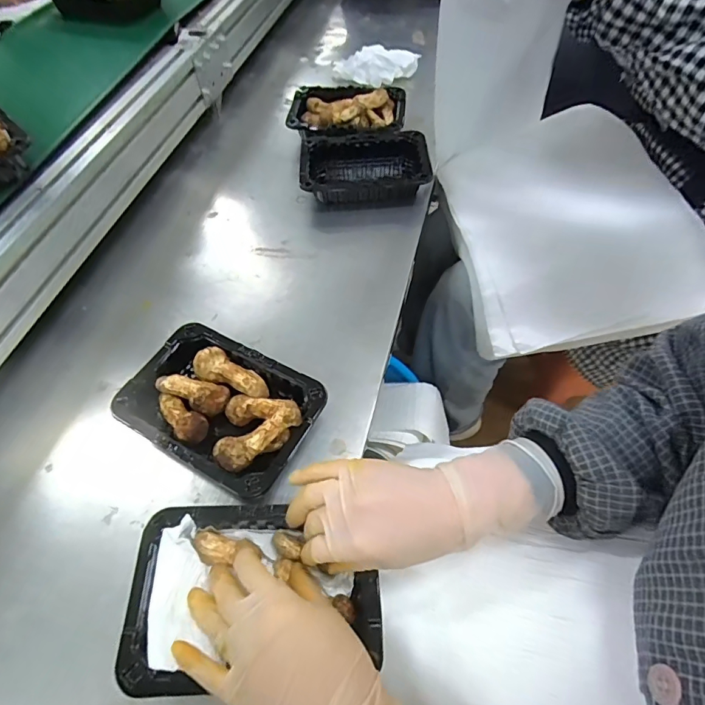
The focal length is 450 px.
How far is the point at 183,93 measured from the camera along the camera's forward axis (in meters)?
0.717

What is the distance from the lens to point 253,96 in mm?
879

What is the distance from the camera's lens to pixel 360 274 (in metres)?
0.589

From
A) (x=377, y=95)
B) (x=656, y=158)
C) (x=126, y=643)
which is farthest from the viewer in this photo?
(x=377, y=95)

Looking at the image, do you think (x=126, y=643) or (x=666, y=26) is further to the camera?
(x=666, y=26)

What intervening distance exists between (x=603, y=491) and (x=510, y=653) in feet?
0.437

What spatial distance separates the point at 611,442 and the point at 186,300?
492 mm

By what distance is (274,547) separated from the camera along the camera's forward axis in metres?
0.381

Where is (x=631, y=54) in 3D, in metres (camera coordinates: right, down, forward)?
(0.250, -0.268, 0.402)

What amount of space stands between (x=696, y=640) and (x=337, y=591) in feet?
0.771

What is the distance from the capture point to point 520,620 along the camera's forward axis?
0.329 m

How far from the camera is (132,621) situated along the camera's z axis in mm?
330

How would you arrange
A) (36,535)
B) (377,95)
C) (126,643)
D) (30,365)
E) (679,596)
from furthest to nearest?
(377,95), (30,365), (36,535), (126,643), (679,596)

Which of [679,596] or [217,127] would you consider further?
[217,127]

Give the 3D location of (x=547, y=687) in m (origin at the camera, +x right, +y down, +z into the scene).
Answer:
(0.131, 0.226, 0.302)

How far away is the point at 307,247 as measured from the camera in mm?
619

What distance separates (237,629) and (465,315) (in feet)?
1.668

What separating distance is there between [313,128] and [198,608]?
2.315 feet

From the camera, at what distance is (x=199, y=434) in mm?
433

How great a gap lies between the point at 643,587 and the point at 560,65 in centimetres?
84.4

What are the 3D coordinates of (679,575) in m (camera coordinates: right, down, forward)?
(0.186, 0.127, 0.255)

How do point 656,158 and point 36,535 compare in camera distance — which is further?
point 656,158

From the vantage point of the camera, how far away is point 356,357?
50.7cm
